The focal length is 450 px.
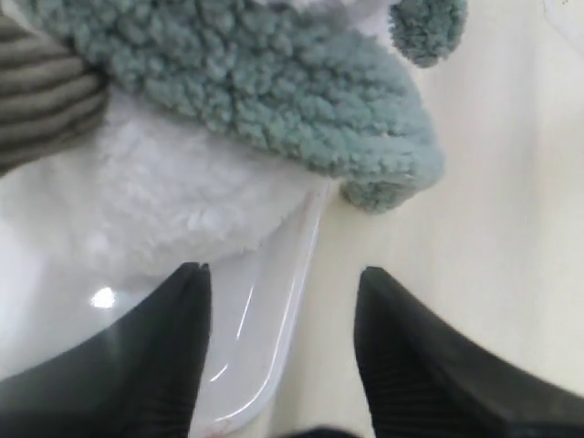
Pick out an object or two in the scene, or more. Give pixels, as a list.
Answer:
- scarf (275, 82)

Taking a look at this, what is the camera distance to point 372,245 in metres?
0.211

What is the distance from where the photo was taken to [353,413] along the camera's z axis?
186mm

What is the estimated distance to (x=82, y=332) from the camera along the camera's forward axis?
0.165m

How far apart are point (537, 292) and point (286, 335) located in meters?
0.135

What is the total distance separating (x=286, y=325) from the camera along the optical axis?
0.188 metres

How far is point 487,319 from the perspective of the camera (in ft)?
0.714

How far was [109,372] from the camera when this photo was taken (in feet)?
0.215

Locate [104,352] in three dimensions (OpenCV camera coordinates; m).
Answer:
(-0.030, 0.025, 0.073)

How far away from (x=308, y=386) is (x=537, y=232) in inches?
5.89

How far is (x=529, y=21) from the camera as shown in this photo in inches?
11.36

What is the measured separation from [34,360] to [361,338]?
118 millimetres

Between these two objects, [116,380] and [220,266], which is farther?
[220,266]

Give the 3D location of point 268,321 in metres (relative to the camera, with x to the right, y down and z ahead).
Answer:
(-0.009, 0.051, 0.186)

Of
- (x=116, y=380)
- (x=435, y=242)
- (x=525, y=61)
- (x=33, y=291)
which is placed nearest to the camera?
(x=116, y=380)

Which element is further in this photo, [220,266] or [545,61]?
[545,61]

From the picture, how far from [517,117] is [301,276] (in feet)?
0.537

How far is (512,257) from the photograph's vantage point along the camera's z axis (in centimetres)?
23.3
